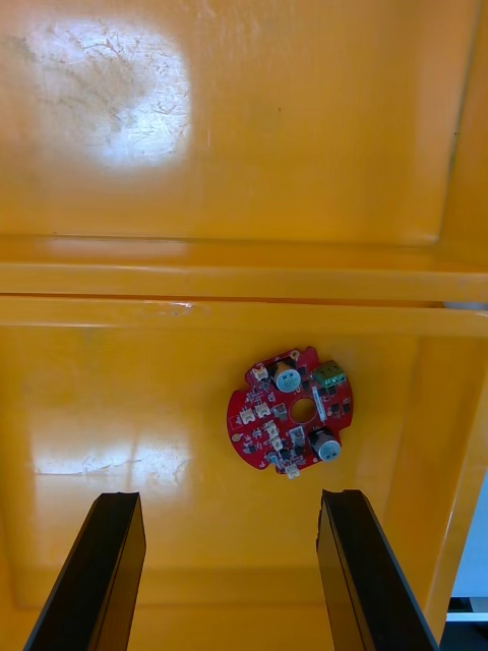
Q1. How far back from the lens is point (103, 172)? Give it in mm. Just the number.
A1. 233

Q2. closer to camera: point (330, 161) or point (230, 580)?
A2. point (330, 161)

Q3. From the camera, how far is point (439, 612)? Give it in mm. Just the number.
A3. 262

